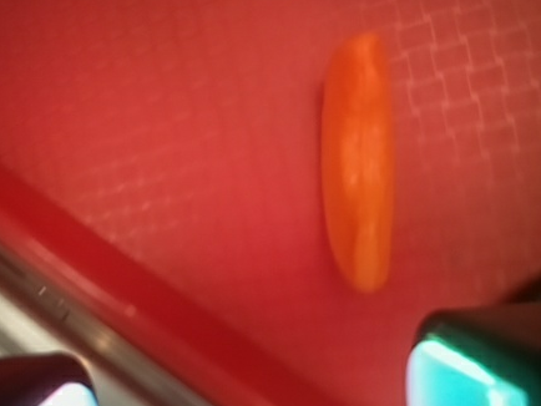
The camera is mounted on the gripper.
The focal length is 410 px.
Question: Tell me the distance from the camera to point (202, 325). In m, please. A rough figure will do. Leave out the unit.
Answer: 0.13

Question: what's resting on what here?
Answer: long orange piece on a red textured surface

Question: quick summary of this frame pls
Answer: A long, narrow orange piece lies on a red textured surface, with dark gripper fingertips at the bottom corners.

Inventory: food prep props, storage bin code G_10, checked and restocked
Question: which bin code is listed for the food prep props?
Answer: G_10

Question: Could you estimate how far the slice at (357, 174) is from the camera, in m? A rough figure will do. Leave out the unit.
Answer: 0.10

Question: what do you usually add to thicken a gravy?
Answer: flour or cornstarch

Question: Estimate depth: point (142, 221). In m, please. A rough figure will do. Leave out the unit.
Answer: 0.13

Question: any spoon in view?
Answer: No, there's no spoon in view.

